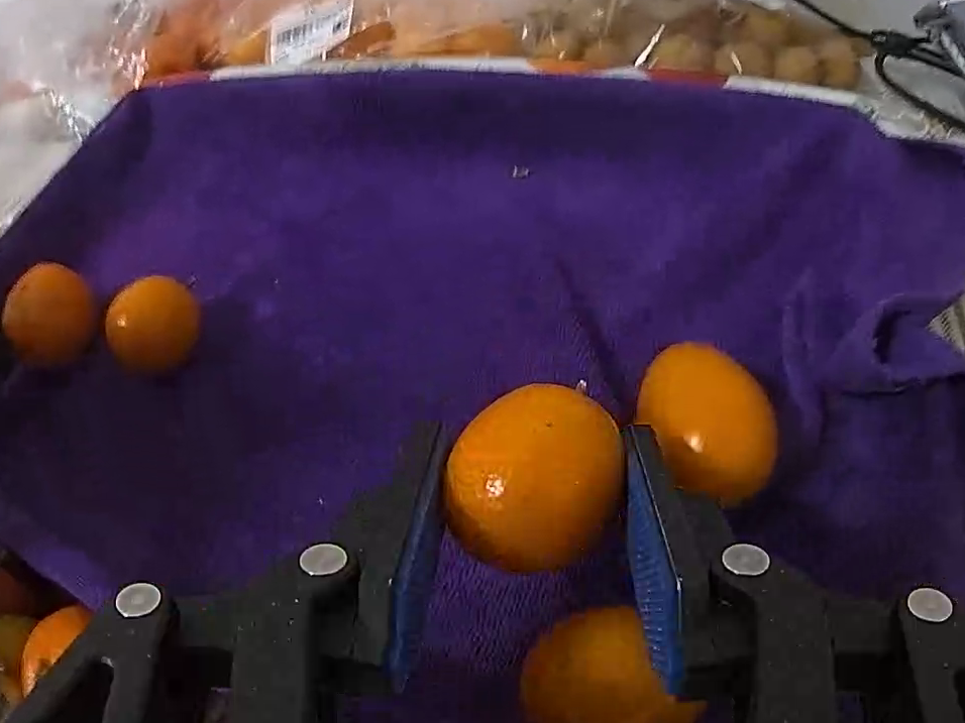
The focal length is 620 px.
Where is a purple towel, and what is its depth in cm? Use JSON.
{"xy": [420, 203], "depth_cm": 22.3}
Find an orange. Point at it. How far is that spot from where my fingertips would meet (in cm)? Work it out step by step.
Where the fingertips would meet: pixel (539, 454), depth ~ 12.9 cm
Orange: pixel (535, 475), depth ~ 9.8 cm
Ahead = object depth - fingertip depth = 9.8 - 12.9 = -3.1 cm
Right of the fingertips ~ -0.1 cm
Down from the fingertips ~ -0.5 cm
Straight-line distance = sqrt(ahead**2 + right**2 + down**2) = sqrt((-3.1)**2 + (-0.1)**2 + (-0.5)**2) = 3.1 cm
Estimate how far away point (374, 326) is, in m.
0.185
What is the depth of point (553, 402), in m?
0.109
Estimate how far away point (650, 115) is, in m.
0.210
